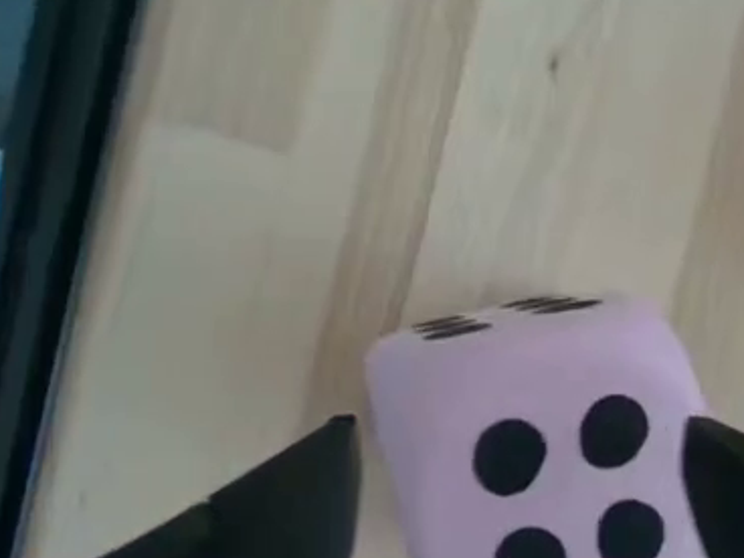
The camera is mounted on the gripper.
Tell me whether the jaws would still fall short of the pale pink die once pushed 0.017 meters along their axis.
yes
